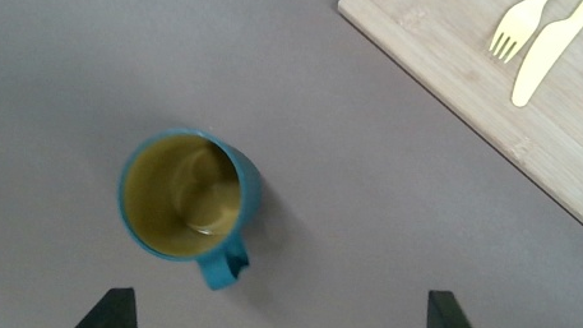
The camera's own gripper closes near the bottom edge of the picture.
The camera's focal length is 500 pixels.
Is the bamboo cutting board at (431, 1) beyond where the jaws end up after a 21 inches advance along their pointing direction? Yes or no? No.
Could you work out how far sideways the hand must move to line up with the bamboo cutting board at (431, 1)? Right: 4.2 inches.
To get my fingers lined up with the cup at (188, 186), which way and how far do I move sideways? Left: 3.6 inches.
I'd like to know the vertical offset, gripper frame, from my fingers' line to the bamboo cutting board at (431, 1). Up: 5.8 inches.
